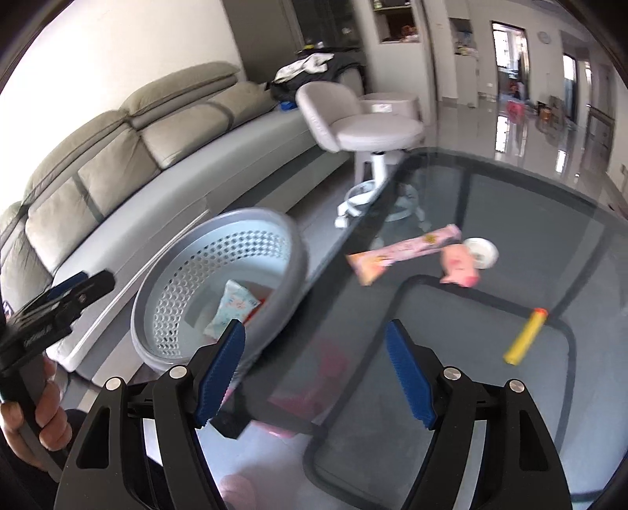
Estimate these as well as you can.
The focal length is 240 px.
Input: Estimate how far from the lens the pink pig toy at (x=459, y=267) is. Answer in a sentence.
Output: The pink pig toy at (x=459, y=267) has a depth from the camera of 19.7 cm.
Input: I'd like the distance from the camera to the spot at (x=268, y=472). Answer in a sentence.
Output: Relative to the camera, the spot at (x=268, y=472) sits at a depth of 40.6 cm.
Input: What distance separates the grey perforated basket at (x=291, y=235) from the pink snack wrapper at (x=404, y=251)? Answer in a sentence.
Output: From the grey perforated basket at (x=291, y=235) to the pink snack wrapper at (x=404, y=251) it is 12.5 cm.
Input: i need the depth for the wipes packet at (x=234, y=304)
Answer in a sentence.
Output: The camera is separated from the wipes packet at (x=234, y=304) by 40.5 cm.
Input: I need the actual distance from the pink pig toy at (x=459, y=267) to the spot at (x=279, y=110), not the on-screen one. Answer in a sentence.
Output: The 3D distance between the pink pig toy at (x=459, y=267) and the spot at (x=279, y=110) comes to 126.3 cm.
